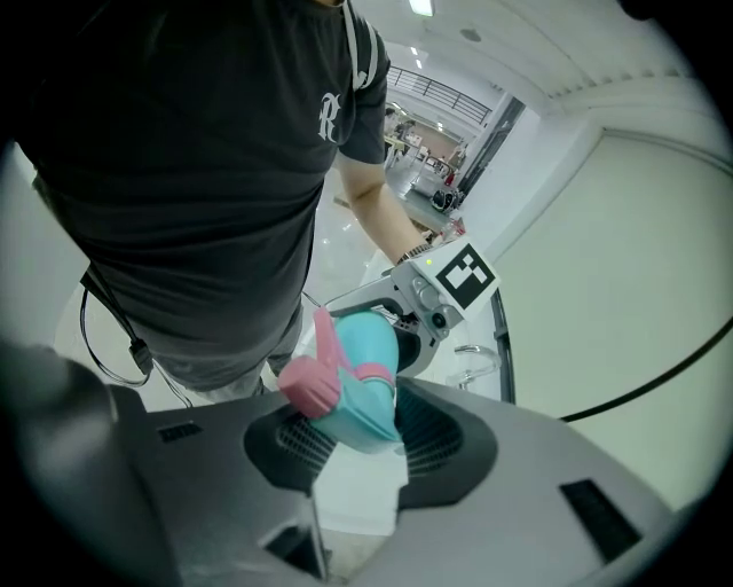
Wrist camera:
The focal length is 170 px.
Distance of the point at [496, 181] from the lens?
A: 452 centimeters
B: 317 centimeters
C: 642 centimeters
D: 223 centimeters
D
closest to cam between the point at [489, 378] and the point at [472, 210]?
A: the point at [472, 210]
B: the point at [489, 378]
B
Depth order question: does the point at [407, 205] come after the point at [462, 374] going away from the camera?
A: Yes
B: No
A
